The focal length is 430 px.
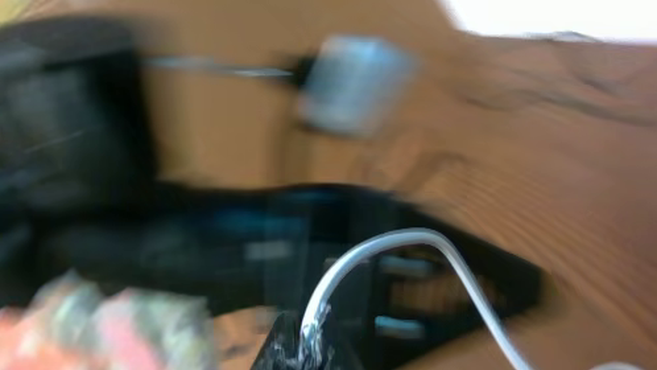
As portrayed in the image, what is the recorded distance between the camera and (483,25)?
87.4cm

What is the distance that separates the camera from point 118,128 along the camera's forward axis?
150 millimetres

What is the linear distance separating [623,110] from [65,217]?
600mm

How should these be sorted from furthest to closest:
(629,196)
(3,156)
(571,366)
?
(629,196), (571,366), (3,156)

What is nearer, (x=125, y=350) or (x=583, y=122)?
(x=583, y=122)

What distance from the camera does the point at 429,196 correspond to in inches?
25.98

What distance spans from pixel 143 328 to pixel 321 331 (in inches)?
39.94

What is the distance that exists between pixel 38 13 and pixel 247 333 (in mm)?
652

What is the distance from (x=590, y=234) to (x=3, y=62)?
509mm

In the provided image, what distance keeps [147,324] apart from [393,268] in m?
0.955

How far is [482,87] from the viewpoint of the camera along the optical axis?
0.753 meters

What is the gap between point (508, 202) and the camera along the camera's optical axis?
0.557m

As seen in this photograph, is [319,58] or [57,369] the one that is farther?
[57,369]

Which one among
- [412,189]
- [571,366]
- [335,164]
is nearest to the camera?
[571,366]

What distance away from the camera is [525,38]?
0.767m

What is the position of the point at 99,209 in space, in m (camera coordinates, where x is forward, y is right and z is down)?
(0.167, -0.094, 0.010)

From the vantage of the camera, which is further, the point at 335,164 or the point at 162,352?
the point at 162,352

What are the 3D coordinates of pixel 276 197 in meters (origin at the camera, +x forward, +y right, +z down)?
(0.187, -0.023, 0.006)

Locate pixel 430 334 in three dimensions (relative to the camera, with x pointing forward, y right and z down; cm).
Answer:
(15.1, 3.5, 5.2)

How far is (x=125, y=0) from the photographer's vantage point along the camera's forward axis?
72.7 cm

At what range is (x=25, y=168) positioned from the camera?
0.502 ft

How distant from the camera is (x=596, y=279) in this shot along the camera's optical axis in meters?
0.429

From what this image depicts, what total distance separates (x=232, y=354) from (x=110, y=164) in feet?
2.083
